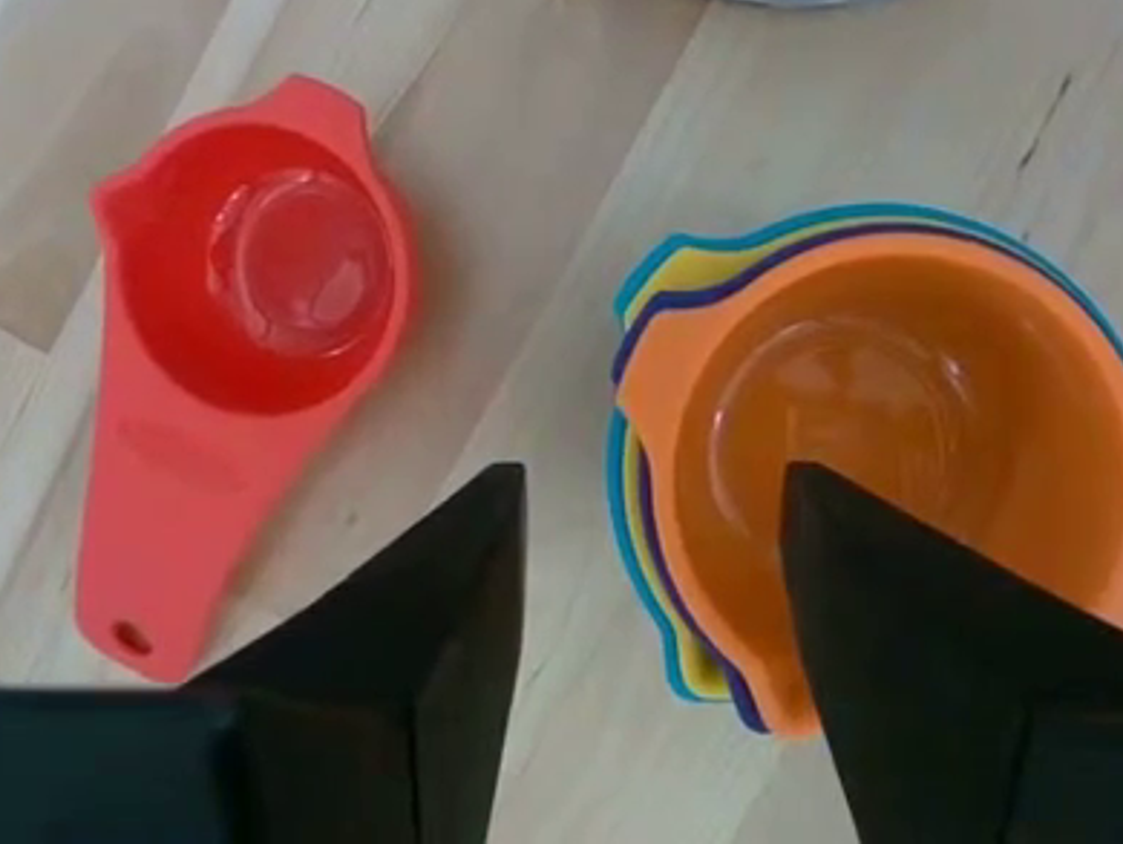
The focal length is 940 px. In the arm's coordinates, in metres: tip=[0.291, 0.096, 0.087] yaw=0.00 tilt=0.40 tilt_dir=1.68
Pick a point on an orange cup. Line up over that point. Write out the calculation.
Orange cup: at (1006, 407)
Where the gripper would land: (642, 471)
Offset right in the image ≈ 0.060 m
Offset up in the image ≈ 0.009 m
Image right, in the arm's axes = (cos(yaw), sin(yaw)) = (cos(0.00), sin(0.00)) = (1.000, 0.000)
Image up, in the arm's axes = (-sin(yaw), cos(yaw)) = (0.000, 1.000)
Move = offset right × image right + offset up × image up = 0.060 × (1.000, 0.000) + 0.009 × (0.000, 1.000) = (0.060, 0.009) m
New position = tip + move = (0.291, 0.096) + (0.060, 0.009) = (0.351, 0.105) m
Distance to move = √(0.060² + 0.009²) = 0.061 m
Lined up before the move (within 0.02 m)? 0.061 ≥ 0.02, so no
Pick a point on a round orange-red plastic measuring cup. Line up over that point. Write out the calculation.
Round orange-red plastic measuring cup: at (251, 223)
Where the gripper would land: (642, 471)
Offset right in the image ≈ -0.081 m
Offset up in the image ≈ 0.048 m
Image right, in the arm's axes = (cos(yaw), sin(yaw)) = (cos(0.00), sin(0.00)) = (1.000, 0.000)
Image up, in the arm's axes = (-sin(yaw), cos(yaw)) = (0.000, 1.000)
Move = offset right × image right + offset up × image up = -0.081 × (1.000, 0.000) + 0.048 × (0.000, 1.000) = (-0.081, 0.048) m
New position = tip + move = (0.291, 0.096) + (-0.081, 0.048) = (0.210, 0.144) m
Distance to move = √((-0.081)² + 0.048²) = 0.094 m
Lined up before the move (within 0.02 m)? 0.094 ≥ 0.02, so no
